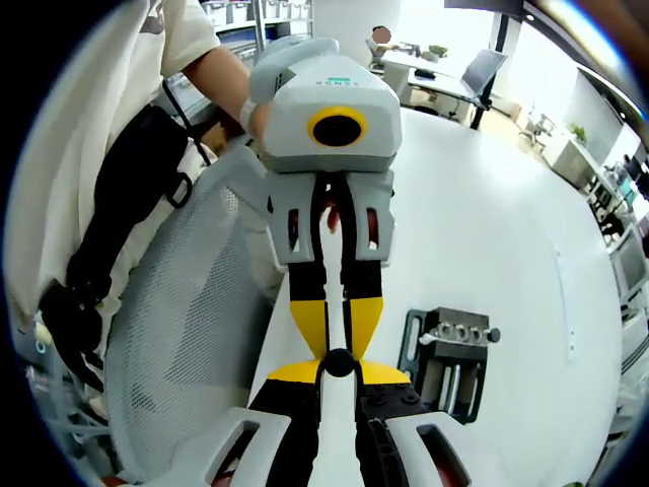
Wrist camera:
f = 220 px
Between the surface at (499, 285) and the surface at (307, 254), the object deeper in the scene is the surface at (499, 285).
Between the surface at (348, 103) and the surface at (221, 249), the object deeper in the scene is the surface at (221, 249).
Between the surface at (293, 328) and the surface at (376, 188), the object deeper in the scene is the surface at (293, 328).
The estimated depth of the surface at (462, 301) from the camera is 28 cm.
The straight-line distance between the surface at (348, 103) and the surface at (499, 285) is 37 cm.
